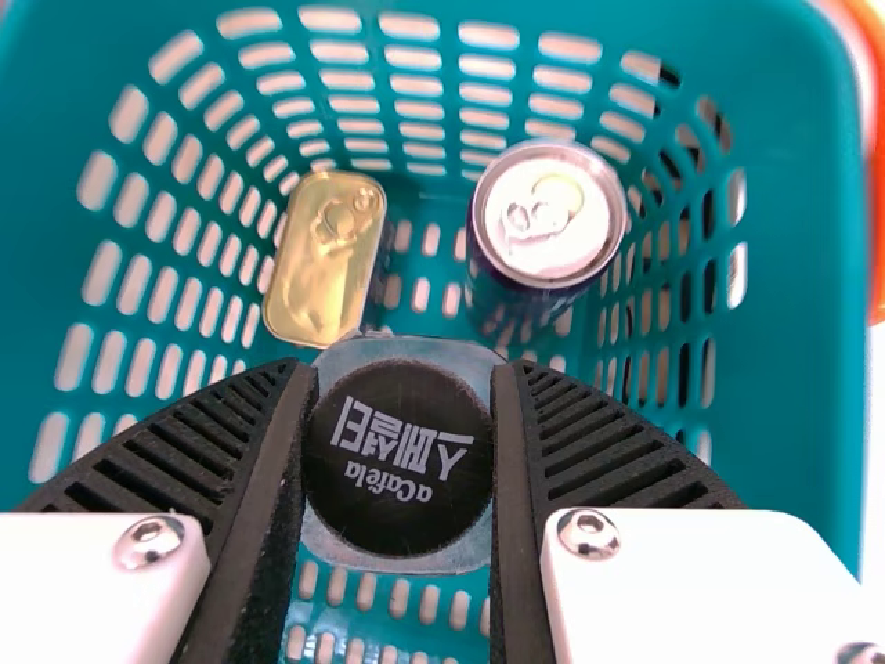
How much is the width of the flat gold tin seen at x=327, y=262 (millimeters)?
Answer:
62 mm
